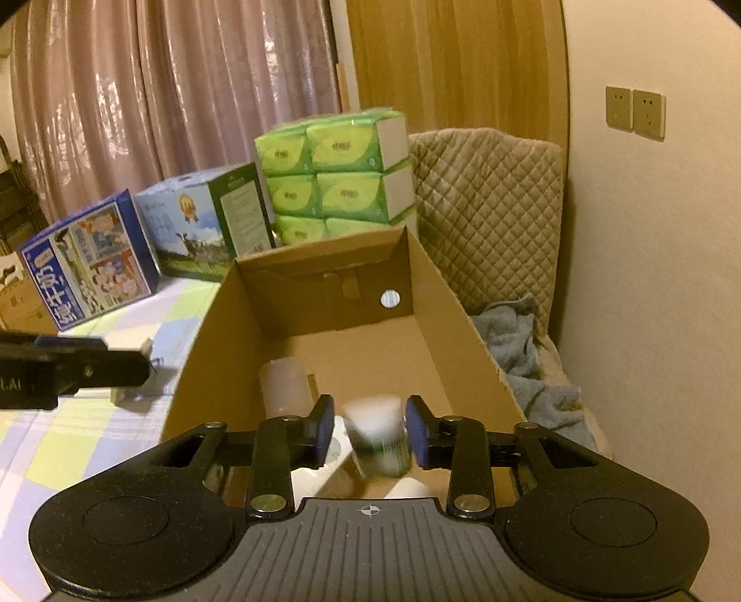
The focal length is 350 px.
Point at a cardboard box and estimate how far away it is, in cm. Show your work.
Position in the image: (307, 302)
Edges: (340, 238), (343, 405)
Size in the image = √((343 − 340)² + (405 − 238)²) = 167 px
True size ≈ 18.6 cm
Depth = focal length × true size / size in the image = 350 × 18.6 / 167 = 39.0 cm
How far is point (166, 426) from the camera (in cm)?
18.1
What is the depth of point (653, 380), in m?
0.519
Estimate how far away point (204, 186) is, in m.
0.485
